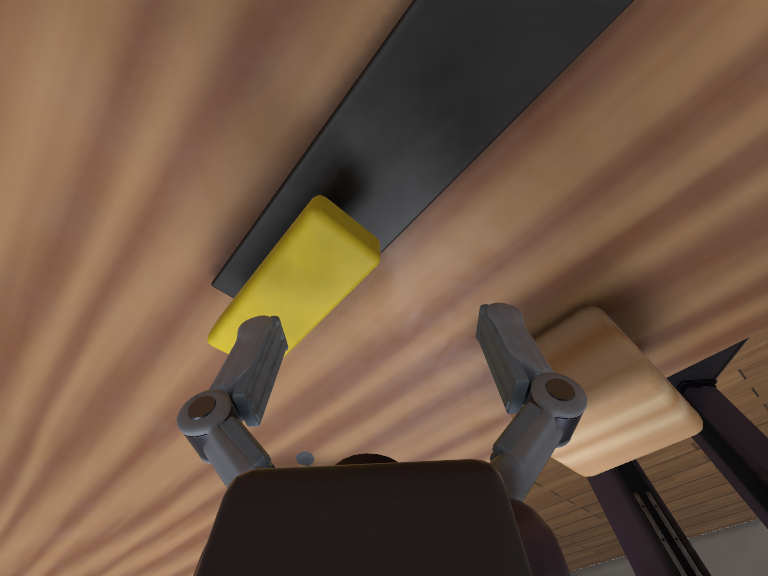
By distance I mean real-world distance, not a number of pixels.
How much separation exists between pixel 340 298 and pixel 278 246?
33 mm

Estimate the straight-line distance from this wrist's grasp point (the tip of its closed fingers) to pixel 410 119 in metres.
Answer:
0.087

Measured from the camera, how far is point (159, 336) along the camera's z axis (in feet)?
0.711

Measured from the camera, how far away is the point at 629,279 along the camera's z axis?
19.7cm

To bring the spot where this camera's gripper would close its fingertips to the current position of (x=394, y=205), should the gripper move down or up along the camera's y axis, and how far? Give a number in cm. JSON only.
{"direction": "up", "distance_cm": 5.4}

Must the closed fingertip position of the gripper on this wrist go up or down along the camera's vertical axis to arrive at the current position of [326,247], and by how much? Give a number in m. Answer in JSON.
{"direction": "up", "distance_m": 0.029}

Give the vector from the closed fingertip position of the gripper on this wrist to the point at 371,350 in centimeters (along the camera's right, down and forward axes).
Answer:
(-0.7, 3.0, 10.8)

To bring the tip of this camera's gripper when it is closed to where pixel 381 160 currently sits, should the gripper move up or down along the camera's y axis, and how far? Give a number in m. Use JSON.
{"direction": "up", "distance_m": 0.071}

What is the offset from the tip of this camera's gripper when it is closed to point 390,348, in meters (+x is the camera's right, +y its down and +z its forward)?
(0.006, 0.029, 0.108)

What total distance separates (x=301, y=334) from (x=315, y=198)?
0.062 meters

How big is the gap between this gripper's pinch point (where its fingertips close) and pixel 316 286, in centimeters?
3.4

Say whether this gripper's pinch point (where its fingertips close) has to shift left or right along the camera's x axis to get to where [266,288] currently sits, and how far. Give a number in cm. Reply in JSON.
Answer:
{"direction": "left", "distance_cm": 4.7}

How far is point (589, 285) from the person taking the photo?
19.9 cm

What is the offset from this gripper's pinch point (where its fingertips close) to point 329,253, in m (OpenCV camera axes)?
(-0.020, -0.027, 0.007)

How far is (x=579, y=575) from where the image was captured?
2.778 meters

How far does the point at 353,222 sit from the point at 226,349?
0.087 meters

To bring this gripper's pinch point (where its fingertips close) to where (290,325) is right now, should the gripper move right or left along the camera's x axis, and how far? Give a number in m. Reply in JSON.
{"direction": "left", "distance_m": 0.041}

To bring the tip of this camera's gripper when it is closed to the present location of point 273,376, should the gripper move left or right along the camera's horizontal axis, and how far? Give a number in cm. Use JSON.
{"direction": "left", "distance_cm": 3.5}

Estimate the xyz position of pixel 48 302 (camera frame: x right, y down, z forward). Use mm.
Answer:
(-205, 9, 199)

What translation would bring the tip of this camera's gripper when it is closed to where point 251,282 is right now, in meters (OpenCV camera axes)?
(-0.054, -0.016, 0.017)
